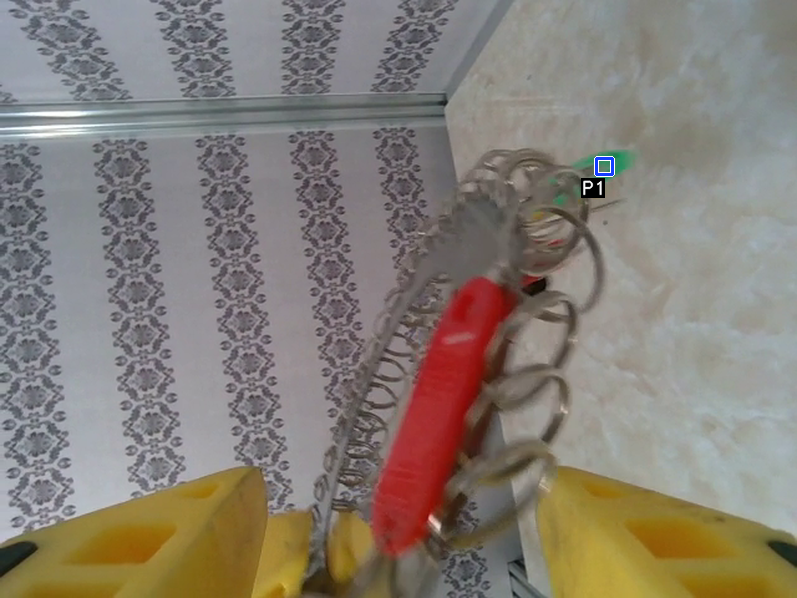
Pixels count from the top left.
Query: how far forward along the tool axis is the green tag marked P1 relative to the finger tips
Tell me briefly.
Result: About 36 cm along the axis.
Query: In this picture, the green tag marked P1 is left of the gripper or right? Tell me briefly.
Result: Should be right.
